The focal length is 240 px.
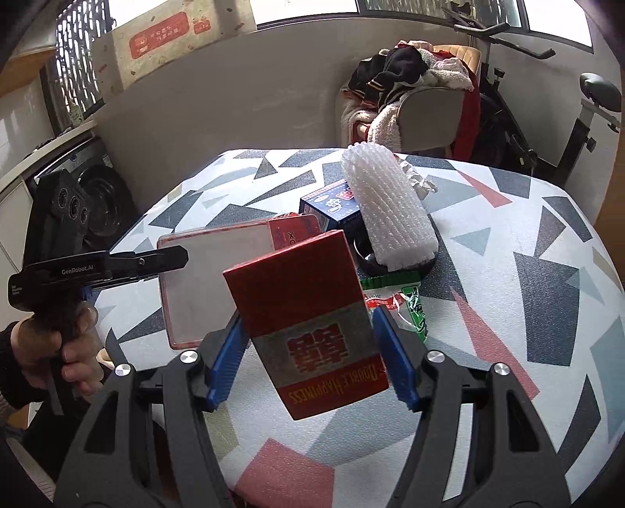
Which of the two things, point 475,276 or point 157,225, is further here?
point 157,225

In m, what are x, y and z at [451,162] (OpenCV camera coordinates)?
(0.281, -0.179, 0.406)

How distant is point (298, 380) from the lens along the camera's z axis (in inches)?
4.01

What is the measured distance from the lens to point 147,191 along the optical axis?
46.87 inches

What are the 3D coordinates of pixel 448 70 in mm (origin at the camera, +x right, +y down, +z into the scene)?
(474, -628, 557)

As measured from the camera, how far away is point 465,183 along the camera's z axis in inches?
13.31

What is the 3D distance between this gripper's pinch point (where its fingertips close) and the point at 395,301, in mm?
90

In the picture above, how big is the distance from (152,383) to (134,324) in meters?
0.258

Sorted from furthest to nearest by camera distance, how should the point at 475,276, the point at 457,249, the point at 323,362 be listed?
the point at 457,249 > the point at 475,276 > the point at 323,362

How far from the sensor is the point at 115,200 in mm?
984

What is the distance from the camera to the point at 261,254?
198 mm

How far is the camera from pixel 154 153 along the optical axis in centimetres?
106.0

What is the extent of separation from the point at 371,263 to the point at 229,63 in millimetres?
1209

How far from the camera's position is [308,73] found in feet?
3.159

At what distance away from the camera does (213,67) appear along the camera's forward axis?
2.793ft

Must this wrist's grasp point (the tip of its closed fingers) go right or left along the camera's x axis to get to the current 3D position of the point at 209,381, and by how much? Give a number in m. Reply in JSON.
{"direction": "left", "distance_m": 0.036}

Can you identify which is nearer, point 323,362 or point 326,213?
point 323,362

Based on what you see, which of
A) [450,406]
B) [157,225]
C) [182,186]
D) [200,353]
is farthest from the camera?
[182,186]

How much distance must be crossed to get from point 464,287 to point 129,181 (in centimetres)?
161.7

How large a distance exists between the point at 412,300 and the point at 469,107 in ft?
2.846

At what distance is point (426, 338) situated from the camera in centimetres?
17.6

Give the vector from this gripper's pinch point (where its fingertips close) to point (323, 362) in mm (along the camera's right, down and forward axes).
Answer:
(4, 15, -28)

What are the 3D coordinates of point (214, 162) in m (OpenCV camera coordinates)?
(-0.285, -0.256, 0.626)

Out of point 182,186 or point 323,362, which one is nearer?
point 323,362

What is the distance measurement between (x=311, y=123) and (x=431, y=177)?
97.1cm

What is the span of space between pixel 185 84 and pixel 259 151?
2.567ft

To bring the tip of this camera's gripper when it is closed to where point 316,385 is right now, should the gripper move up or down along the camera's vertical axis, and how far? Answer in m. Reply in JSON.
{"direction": "down", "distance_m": 0.028}
